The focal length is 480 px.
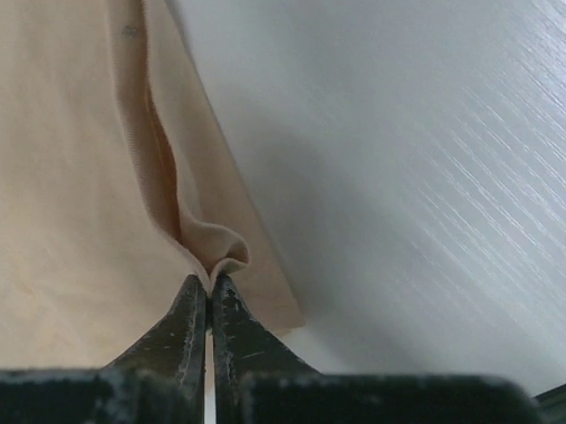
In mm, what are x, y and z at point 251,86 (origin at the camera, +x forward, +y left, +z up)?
(150, 10, 39)

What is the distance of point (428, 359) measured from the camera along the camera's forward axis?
16.8 cm

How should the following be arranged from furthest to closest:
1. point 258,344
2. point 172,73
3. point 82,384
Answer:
point 172,73 > point 258,344 > point 82,384

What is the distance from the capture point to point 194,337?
0.306 ft

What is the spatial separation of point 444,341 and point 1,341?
0.737ft

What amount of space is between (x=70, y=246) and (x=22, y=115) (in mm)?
58

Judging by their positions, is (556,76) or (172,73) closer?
(556,76)

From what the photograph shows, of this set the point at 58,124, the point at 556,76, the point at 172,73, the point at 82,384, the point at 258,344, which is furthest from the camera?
the point at 58,124

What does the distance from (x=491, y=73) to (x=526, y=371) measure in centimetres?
9.2

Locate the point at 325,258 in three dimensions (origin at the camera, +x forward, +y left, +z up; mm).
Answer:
(165, -14, -16)

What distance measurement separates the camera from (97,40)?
0.158 meters

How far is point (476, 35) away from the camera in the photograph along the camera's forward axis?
0.129 m

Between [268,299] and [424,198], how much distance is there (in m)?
0.064

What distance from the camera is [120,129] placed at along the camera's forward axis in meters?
0.165

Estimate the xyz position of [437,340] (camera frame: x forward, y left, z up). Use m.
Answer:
(0.164, -0.050, -0.042)

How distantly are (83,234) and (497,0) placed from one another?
163mm

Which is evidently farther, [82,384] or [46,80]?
[46,80]

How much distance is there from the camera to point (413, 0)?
0.426 ft

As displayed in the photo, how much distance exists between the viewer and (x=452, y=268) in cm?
15.3

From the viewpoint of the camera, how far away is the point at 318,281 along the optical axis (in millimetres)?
169

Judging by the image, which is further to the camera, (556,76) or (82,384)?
(556,76)

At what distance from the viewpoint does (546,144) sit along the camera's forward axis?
134mm

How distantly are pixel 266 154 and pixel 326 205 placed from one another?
25 mm
